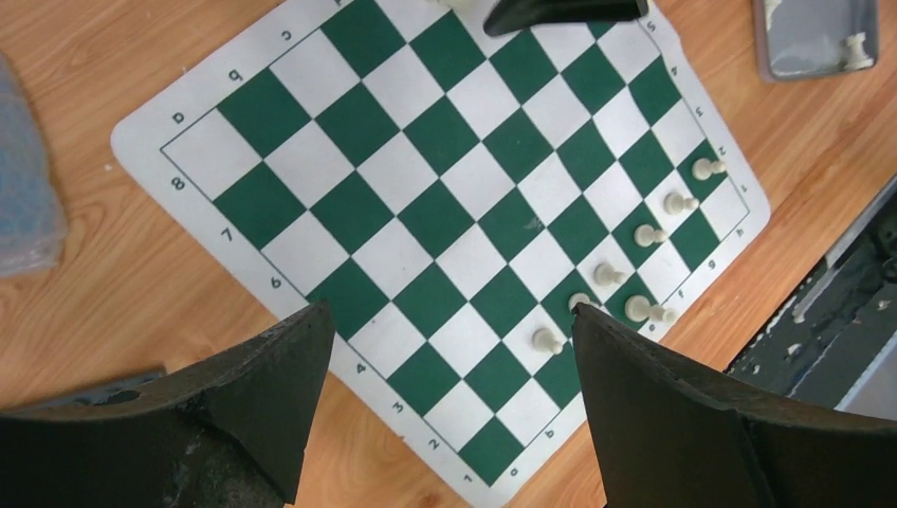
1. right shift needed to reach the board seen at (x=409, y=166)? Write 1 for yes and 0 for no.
0
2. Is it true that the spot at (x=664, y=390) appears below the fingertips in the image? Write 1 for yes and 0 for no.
1
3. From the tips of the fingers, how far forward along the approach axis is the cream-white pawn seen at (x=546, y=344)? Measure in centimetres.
7.3
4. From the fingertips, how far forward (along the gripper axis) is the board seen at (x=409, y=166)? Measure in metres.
0.143
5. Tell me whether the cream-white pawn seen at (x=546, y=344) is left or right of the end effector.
right
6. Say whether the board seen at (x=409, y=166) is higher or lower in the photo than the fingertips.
higher
